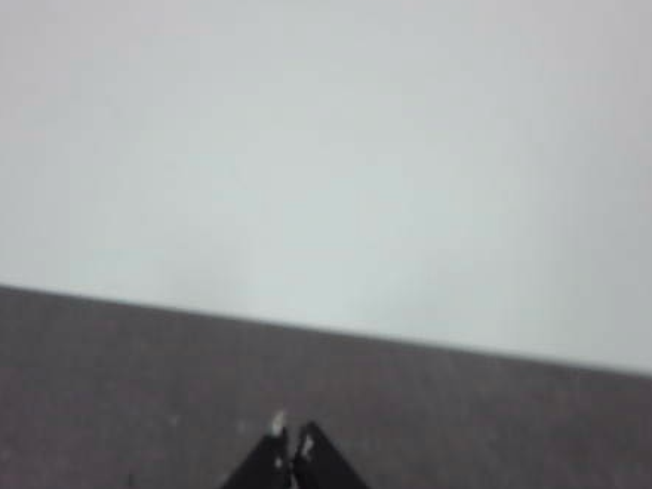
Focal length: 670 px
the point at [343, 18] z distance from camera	0.673 meters
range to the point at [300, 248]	0.773 meters
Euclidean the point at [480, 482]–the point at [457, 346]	0.244 meters
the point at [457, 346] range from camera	0.859 meters
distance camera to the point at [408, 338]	0.847 meters
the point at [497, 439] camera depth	0.701 meters
